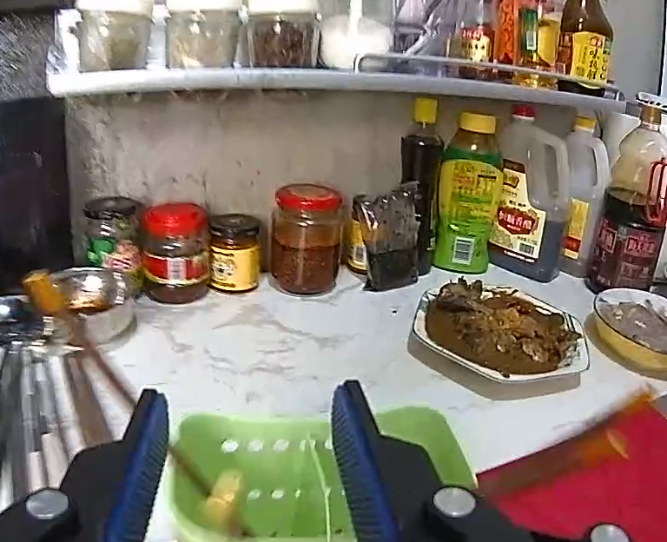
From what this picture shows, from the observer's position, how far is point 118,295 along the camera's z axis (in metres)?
0.561

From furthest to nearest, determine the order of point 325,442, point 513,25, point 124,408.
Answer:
point 513,25, point 124,408, point 325,442

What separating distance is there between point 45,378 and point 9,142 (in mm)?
297

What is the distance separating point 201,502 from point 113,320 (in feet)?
1.238

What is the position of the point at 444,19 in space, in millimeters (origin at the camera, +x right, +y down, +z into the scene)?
(150, -315, 618)

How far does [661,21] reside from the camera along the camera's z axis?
884mm

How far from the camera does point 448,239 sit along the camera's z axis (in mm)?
800

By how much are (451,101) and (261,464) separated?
0.621m

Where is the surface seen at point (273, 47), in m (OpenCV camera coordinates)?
(-0.060, -0.244, 0.547)

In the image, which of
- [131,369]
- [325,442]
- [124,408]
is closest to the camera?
[325,442]

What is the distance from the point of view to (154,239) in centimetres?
62.0

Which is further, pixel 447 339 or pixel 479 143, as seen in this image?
pixel 479 143

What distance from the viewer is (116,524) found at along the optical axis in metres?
0.070

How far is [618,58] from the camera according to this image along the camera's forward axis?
874 mm

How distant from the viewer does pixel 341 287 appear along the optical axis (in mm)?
739

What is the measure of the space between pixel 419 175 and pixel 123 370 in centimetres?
47.4

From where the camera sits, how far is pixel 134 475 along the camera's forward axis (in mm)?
85

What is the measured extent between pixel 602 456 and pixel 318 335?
13.54 inches

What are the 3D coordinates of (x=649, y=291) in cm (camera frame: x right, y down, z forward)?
(51.4, 3.1, 75.8)

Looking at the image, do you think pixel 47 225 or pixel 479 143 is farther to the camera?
pixel 479 143

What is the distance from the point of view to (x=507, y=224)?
810 mm

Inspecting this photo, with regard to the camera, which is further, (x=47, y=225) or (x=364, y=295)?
(x=364, y=295)

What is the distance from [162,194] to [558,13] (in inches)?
24.75
